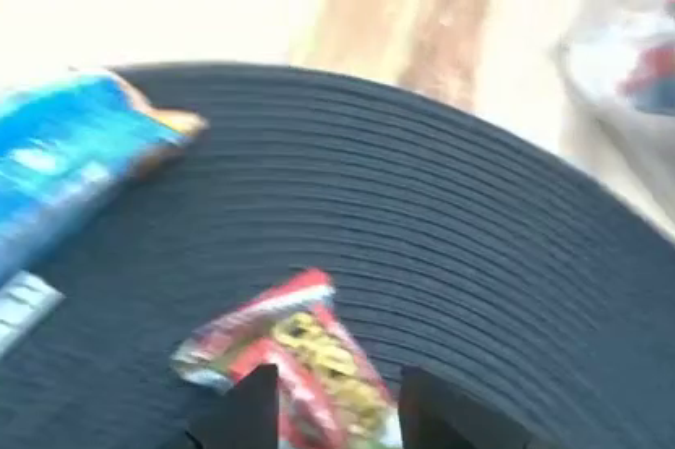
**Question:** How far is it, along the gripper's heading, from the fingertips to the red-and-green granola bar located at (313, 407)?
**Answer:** 8 mm

